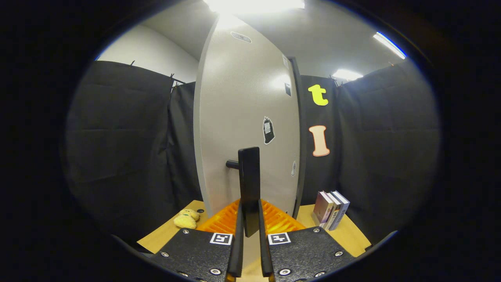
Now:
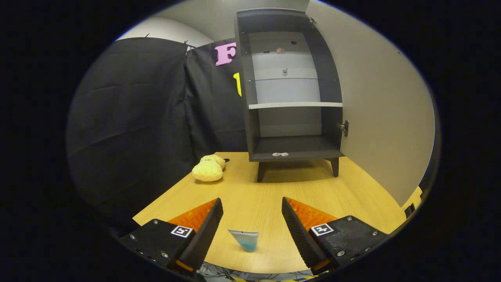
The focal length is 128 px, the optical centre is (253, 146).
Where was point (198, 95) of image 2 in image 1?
[178, 144]
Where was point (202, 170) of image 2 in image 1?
[180, 222]
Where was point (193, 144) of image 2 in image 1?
[175, 189]
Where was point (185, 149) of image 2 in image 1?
[168, 192]
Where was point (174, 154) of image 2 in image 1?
[159, 195]
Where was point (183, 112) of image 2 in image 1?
[165, 159]
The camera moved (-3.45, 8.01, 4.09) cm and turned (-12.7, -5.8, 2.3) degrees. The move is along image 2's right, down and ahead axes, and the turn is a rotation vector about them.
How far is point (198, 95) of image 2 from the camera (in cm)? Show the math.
In image 1: (178, 144)
Lens distortion: too large to triangulate
Estimated depth ≈ 28.2 cm
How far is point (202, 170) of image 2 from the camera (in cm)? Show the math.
In image 1: (180, 222)
Lens distortion: too large to triangulate
Estimated depth ≈ 15.3 cm
